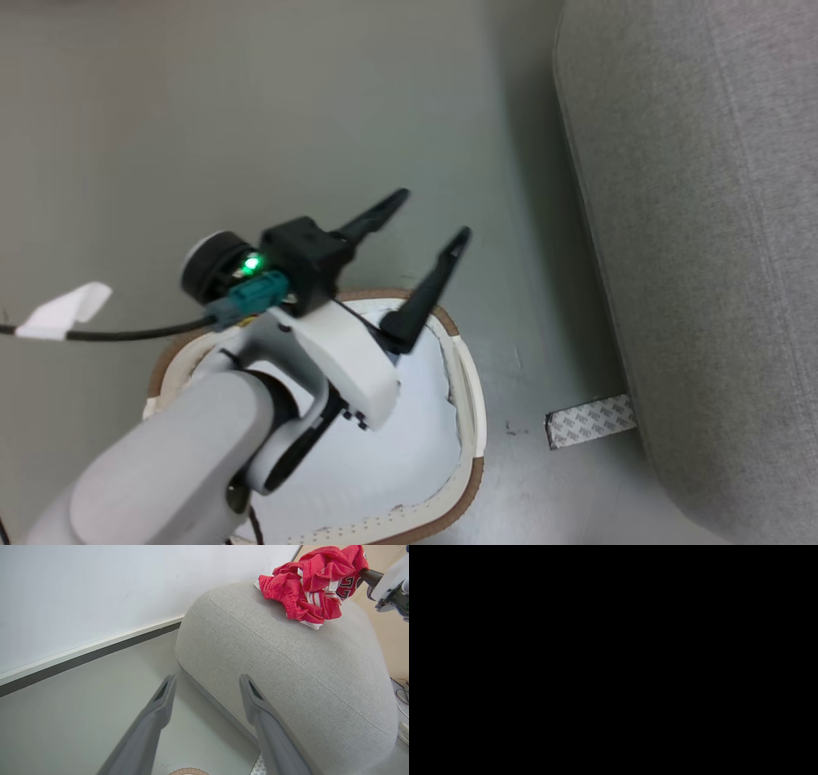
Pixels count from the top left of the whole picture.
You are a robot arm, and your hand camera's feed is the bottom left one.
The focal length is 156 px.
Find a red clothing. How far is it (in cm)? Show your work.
Location: (311, 586)
Edge pixels: (282, 605), (367, 564)
Apparent size = sqrt((367 - 282)^2 + (605 - 564)^2) = 94 px
Actual size ≈ 17.8 cm
Depth = focal length * actual size / apparent size = 156 * 17.8 / 94 = 29.5 cm
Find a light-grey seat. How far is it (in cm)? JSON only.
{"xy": [287, 672], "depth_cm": 31.4}
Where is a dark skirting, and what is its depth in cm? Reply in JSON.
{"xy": [81, 660], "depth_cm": 49.7}
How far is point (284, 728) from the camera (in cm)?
6.6
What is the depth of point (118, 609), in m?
0.48
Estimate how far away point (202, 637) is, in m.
0.40
